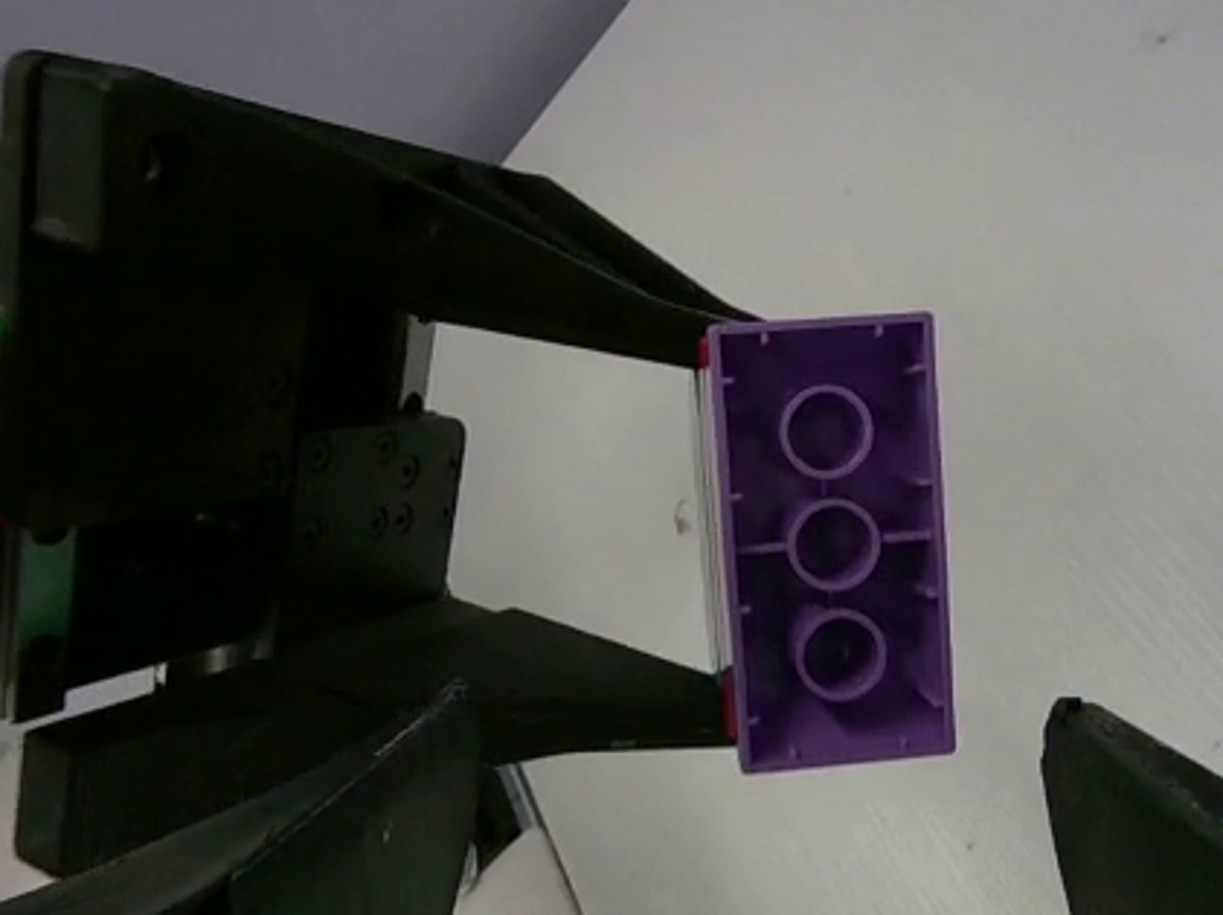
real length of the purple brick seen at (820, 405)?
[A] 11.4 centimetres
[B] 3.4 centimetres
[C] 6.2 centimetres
[C] 6.2 centimetres
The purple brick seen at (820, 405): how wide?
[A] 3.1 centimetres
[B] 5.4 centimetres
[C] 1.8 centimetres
[A] 3.1 centimetres
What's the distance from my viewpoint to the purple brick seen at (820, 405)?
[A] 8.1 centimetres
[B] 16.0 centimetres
[B] 16.0 centimetres
